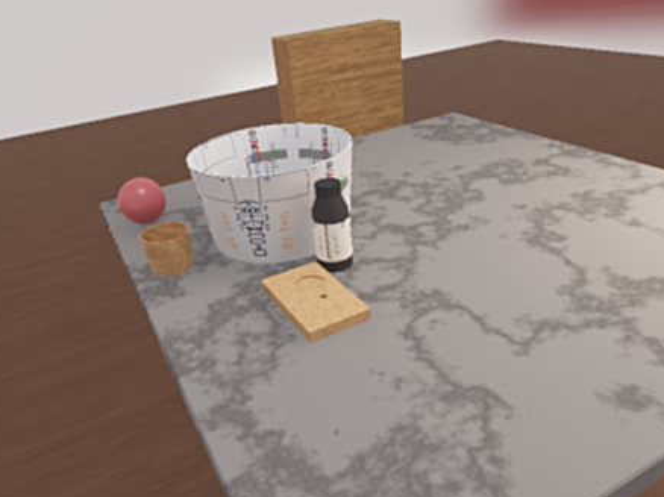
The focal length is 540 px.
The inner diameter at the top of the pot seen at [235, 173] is 20.4 centimeters.
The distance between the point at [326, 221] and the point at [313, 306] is 10.5 centimeters.
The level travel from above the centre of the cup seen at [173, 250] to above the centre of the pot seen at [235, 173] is 15.5 centimeters.
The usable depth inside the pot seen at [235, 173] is 11.2 centimeters.
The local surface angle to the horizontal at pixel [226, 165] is 85 deg.
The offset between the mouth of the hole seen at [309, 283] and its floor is 0.3 centimeters.
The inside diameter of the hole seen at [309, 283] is 3.4 centimeters.
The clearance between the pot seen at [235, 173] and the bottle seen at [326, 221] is 0.8 centimeters.
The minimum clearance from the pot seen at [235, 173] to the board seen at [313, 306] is 3.9 centimeters.
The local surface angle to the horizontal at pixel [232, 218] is 84 deg.
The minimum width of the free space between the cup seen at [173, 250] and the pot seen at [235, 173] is 2.8 centimeters.
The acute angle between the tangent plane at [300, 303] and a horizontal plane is 0 deg.
